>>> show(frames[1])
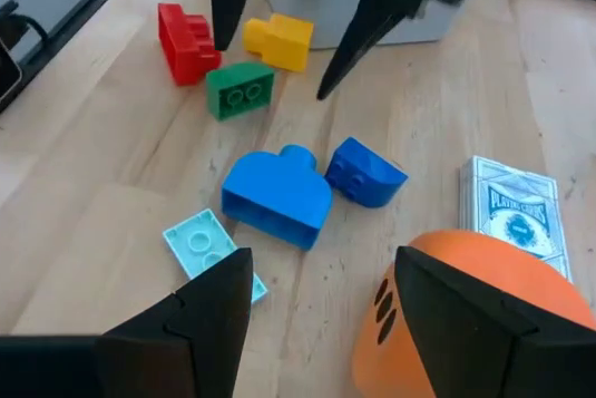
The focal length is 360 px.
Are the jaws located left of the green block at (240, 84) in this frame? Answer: No.
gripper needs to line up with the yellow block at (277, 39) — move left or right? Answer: Left.
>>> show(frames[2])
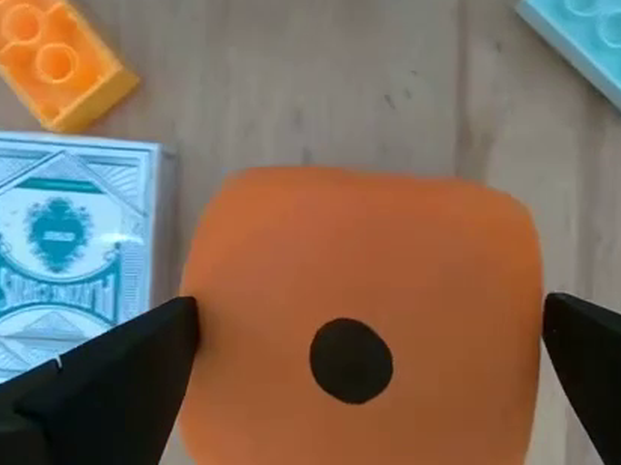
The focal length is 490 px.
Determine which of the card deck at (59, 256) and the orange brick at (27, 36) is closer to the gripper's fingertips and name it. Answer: The card deck.
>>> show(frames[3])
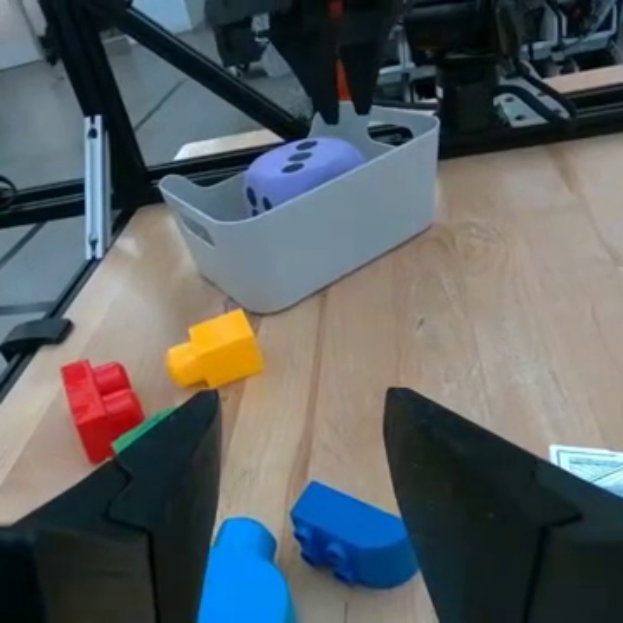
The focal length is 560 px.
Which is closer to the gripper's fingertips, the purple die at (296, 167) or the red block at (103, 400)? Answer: The red block.
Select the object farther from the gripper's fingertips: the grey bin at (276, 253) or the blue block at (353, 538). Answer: The grey bin.
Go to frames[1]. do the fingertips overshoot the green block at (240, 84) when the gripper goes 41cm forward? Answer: Yes.
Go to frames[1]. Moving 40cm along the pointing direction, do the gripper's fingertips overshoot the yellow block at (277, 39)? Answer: Yes.
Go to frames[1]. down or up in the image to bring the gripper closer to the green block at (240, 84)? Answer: Up.
